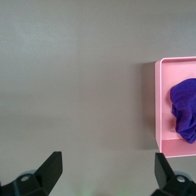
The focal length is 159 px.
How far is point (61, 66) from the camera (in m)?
0.535
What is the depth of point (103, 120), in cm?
58.5
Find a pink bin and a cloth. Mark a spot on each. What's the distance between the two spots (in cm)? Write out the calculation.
Pink bin: pixel (158, 106), depth ≈ 52.0 cm
Cloth: pixel (187, 110), depth ≈ 52.3 cm
Gap in the image plane ≈ 10.0 cm
Depth gap = 52.3 - 52.0 = 0.3 cm
Total distance = √(gap in the image plane² + depth gap²) = √(10.0² + 0.3²) = 10.0 cm
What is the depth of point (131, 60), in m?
0.540
